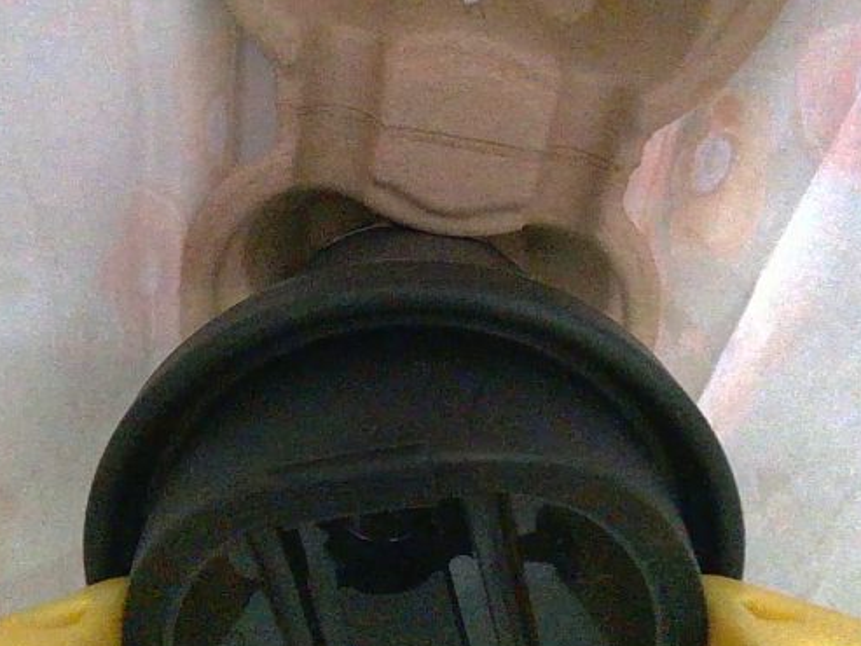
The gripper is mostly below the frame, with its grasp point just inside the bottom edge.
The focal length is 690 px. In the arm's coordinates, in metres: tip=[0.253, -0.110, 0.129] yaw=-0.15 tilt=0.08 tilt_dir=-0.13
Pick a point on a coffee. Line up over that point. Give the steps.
Coffee: pixel (413, 521)
Where the gripper would land: (416, 616)
Error right in the picture ≈ 0.000 m
Error up in the picture ≈ 0.021 m
Picture right, in the arm's axes = (cos(yaw), sin(yaw)) = (cos(-0.15), sin(-0.15)) = (0.989, -0.149)
Picture up, in the arm's axes = (-sin(yaw), cos(yaw)) = (0.149, 0.989)
Move = error right * picture right + error up * picture up = 0.000 * (0.989, -0.149) + 0.021 * (0.149, 0.989) = (0.003, 0.021) m
New position = tip + move = (0.253, -0.110) + (0.003, 0.021) = (0.256, -0.089) m
Distance to move = sqrt(0.003^2 + 0.021^2) = 0.021 m
Already lined up (within 0.02 m)? 0.021 >= 0.02, so no
